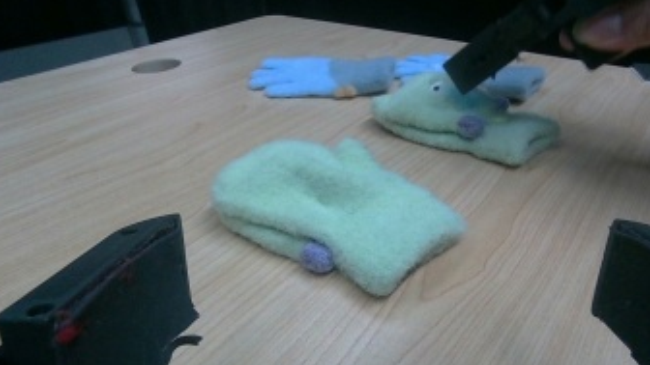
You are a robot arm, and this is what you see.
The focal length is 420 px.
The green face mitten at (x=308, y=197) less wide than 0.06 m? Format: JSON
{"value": false}

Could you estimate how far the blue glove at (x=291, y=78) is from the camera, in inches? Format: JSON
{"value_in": 14.6}

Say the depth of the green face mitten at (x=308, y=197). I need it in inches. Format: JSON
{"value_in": 7.8}

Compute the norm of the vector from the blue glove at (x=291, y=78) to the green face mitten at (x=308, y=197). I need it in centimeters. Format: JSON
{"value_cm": 21.0}

